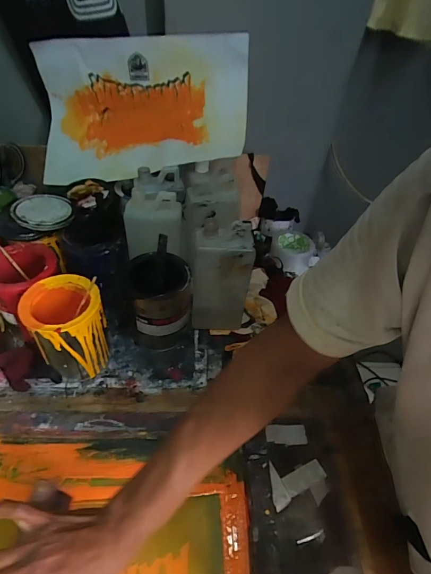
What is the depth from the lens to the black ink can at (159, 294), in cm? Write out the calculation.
Edge pixels: (154, 251), (168, 348)
Actual size across the view ≈ 17.6 cm
Size in the image = sqrt((168 - 154)^2 + (348 - 251)^2) = 98 px
Focal length ≈ 350 px
Distance = focal length * actual size / size in the image = 350 * 17.6 / 98 = 62.9 cm
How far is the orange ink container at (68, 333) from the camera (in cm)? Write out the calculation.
Edge pixels: (68, 273), (68, 380)
Actual size across the view ≈ 17.2 cm
Size in the image = 380 - 273 = 107 px
Distance = focal length * actual size / size in the image = 350 * 17.2 / 107 = 56.3 cm
